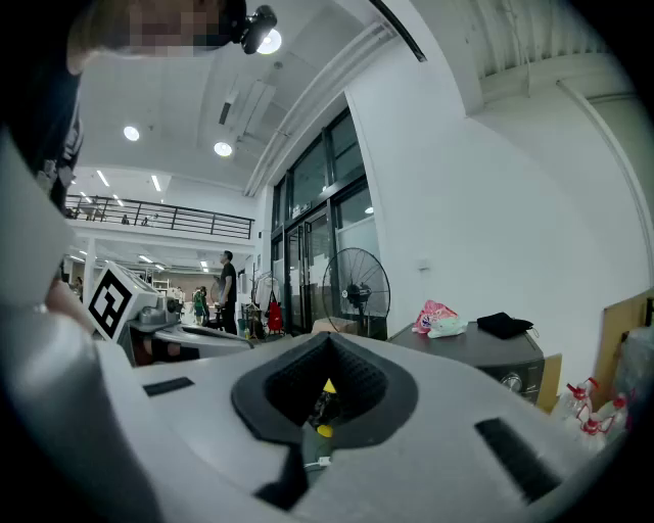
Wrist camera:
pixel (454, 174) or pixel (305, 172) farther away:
pixel (305, 172)
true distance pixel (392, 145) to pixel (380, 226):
0.90 m
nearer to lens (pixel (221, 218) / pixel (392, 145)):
pixel (392, 145)
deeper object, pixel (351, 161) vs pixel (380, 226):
pixel (351, 161)
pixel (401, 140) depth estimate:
1.27 m
